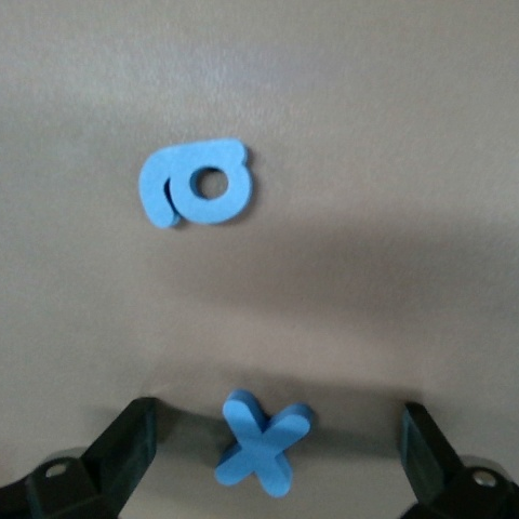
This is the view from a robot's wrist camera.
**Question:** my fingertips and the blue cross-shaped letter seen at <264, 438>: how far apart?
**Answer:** 28mm

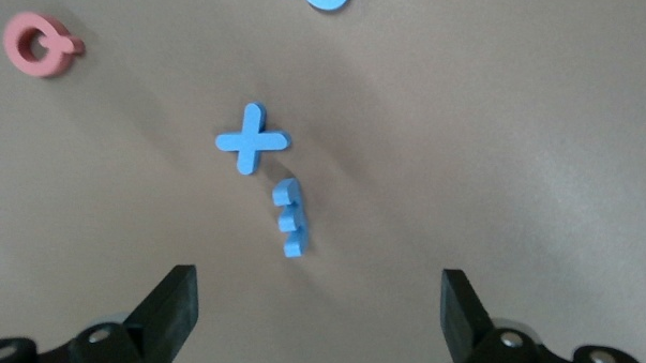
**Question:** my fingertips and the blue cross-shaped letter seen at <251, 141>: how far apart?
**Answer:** 85mm

